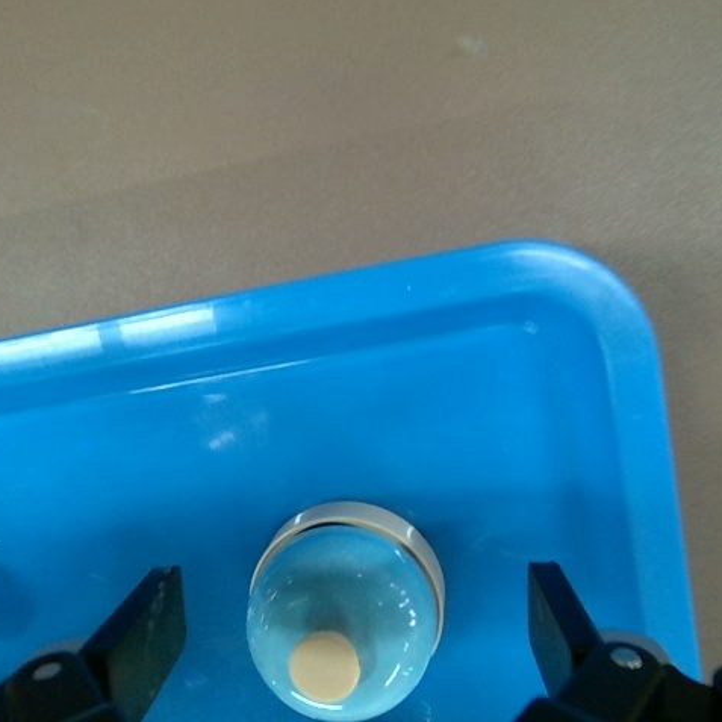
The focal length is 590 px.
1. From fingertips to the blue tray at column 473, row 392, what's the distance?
The Euclidean distance from the gripper fingertips to the blue tray is 7 cm.
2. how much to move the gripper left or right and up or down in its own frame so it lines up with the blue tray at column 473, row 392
To center the blue tray at column 473, row 392 on the tool axis, the gripper moves 4 cm to the right and 5 cm up.
